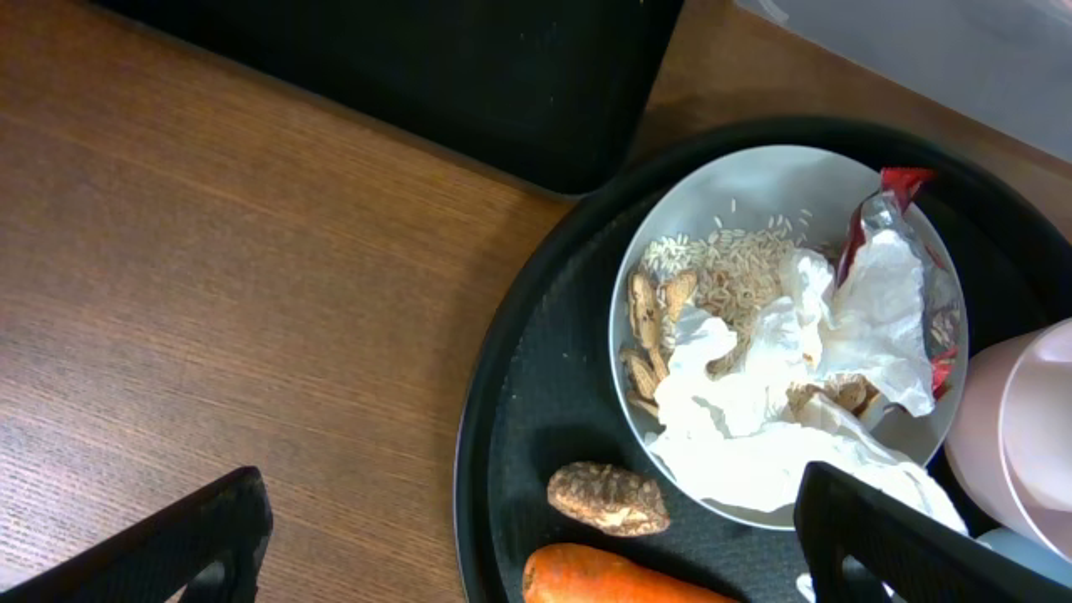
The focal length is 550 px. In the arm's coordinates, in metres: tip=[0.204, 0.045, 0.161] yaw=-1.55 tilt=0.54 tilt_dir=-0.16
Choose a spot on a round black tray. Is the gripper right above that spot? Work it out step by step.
Round black tray: at (541, 419)
Going straight down, the gripper lands at: (497, 402)
Gap right in the picture ≈ 0.022 m
Gap up in the picture ≈ -0.008 m
Picture right, in the arm's axes = (cos(yaw), sin(yaw)) = (cos(-1.55), sin(-1.55)) = (0.021, -1.000)
Picture up, in the arm's axes = (-sin(yaw), cos(yaw)) = (1.000, 0.021)
Move = gap right · picture right + gap up · picture up = 0.022 · (0.021, -1.000) + (-0.008) · (1.000, 0.021) = (-0.008, -0.022) m
Target = tip + move = (0.204, 0.045) + (-0.008, -0.022) = (0.196, 0.023) m
Distance to move = √((-0.008)² + (-0.022)²) = 0.023 m
Lined up (within 0.02 m)? 0.023 ≥ 0.02, so no
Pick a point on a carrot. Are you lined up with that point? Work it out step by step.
Carrot: at (575, 575)
Going straight down, the gripper lands at: (497, 402)
Gap right in the picture ≈ 0.036 m
Gap up in the picture ≈ -0.077 m
Picture right, in the arm's axes = (cos(yaw), sin(yaw)) = (cos(-1.55), sin(-1.55)) = (0.021, -1.000)
Picture up, in the arm's axes = (-sin(yaw), cos(yaw)) = (1.000, 0.021)
Move = gap right · picture right + gap up · picture up = 0.036 · (0.021, -1.000) + (-0.077) · (1.000, 0.021) = (-0.076, -0.038) m
Target = tip + move = (0.204, 0.045) + (-0.076, -0.038) = (0.128, 0.007) m
Distance to move = √((-0.076)² + (-0.038)²) = 0.085 m
Lined up (within 0.02 m)? 0.085 ≥ 0.02, so no
